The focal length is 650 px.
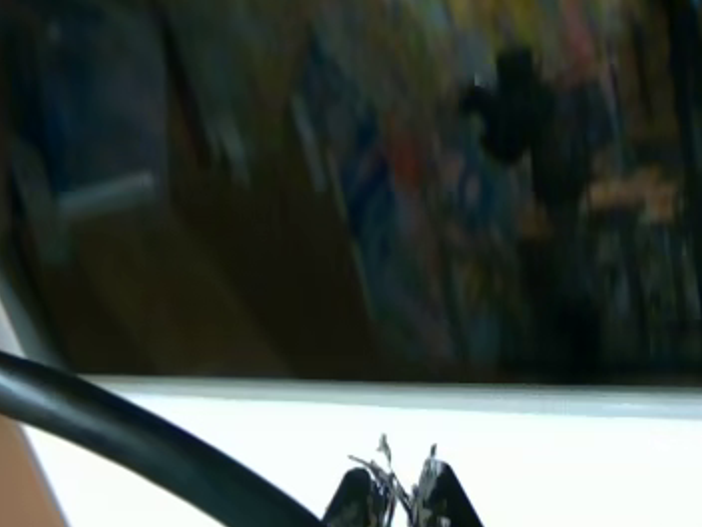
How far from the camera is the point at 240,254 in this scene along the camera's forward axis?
1314 mm

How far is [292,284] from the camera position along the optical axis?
141.6cm

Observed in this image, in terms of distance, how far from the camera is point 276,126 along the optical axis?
1435 mm

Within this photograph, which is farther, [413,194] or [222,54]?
[413,194]

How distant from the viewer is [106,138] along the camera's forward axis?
113.2cm

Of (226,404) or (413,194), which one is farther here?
(413,194)

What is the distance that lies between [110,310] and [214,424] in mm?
450

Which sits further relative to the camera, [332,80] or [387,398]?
[332,80]

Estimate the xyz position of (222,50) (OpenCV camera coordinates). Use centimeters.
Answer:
(-25.7, -42.8, 134.3)

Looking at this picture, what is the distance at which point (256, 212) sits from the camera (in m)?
1.367

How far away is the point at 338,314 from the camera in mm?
1493

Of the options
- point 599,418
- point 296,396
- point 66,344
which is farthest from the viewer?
point 66,344

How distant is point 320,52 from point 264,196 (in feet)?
1.317

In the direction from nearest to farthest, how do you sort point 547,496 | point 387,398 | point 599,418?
point 599,418
point 547,496
point 387,398

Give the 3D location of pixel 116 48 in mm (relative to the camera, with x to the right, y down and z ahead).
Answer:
(-406, -373, 1168)

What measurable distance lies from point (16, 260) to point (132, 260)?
19.0 centimetres

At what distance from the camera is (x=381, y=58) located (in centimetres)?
168.0

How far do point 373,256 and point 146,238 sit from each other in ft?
1.966

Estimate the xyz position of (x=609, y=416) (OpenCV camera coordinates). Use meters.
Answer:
(0.192, 0.113, 0.464)

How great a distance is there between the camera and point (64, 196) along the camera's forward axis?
106.1cm

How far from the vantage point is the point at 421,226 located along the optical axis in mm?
1714

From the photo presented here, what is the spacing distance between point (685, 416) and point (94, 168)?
97.8 cm

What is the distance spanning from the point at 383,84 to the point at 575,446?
1339 mm
